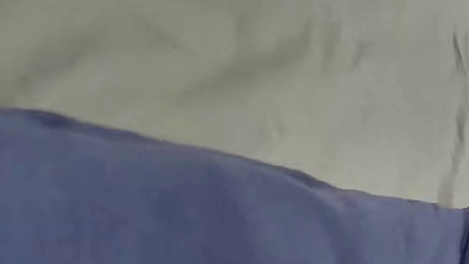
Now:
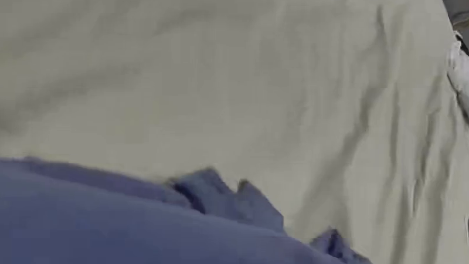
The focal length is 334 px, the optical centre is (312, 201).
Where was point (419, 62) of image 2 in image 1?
out of view
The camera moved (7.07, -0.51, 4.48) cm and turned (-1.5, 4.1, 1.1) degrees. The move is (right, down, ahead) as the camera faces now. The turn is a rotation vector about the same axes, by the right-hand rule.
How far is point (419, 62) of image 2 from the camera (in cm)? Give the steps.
In image 1: out of view, so can't triangulate
Depth ≈ 38.1 cm
